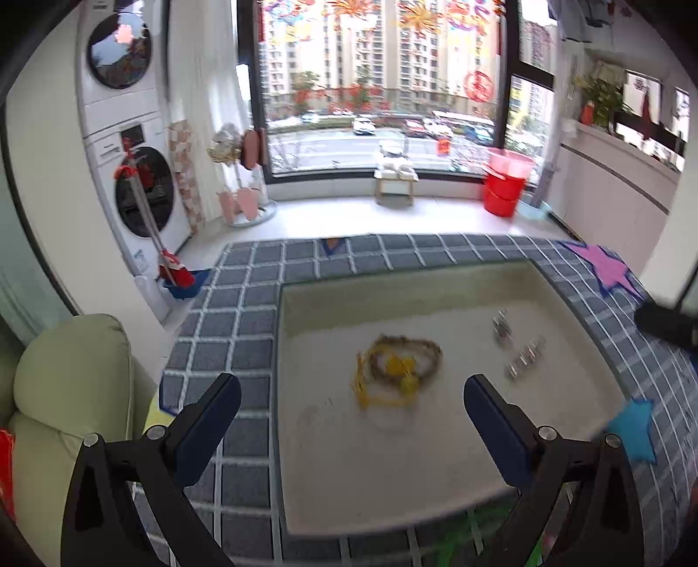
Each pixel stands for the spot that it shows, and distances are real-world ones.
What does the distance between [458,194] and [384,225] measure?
767 mm

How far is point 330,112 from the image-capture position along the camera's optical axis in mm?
1501

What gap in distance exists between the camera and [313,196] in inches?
72.33

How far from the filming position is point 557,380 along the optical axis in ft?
0.584

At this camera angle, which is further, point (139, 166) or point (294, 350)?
point (139, 166)

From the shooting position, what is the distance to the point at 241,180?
60.05 inches

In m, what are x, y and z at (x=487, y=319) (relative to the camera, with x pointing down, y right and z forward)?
(0.020, 0.129, 0.234)

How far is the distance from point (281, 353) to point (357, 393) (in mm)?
62

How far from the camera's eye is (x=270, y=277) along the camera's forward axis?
0.291m

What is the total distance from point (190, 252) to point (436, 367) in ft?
5.267

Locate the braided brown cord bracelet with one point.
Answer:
[425,356]

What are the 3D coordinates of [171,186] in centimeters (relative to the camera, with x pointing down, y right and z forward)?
(-65.7, -106.4, 122.7)

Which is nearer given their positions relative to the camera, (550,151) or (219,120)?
(219,120)

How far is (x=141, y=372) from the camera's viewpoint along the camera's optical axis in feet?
1.266

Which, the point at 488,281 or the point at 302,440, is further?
the point at 488,281

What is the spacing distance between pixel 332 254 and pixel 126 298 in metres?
0.835

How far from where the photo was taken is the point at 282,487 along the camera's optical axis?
0.112 m

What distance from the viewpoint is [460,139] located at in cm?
159.8
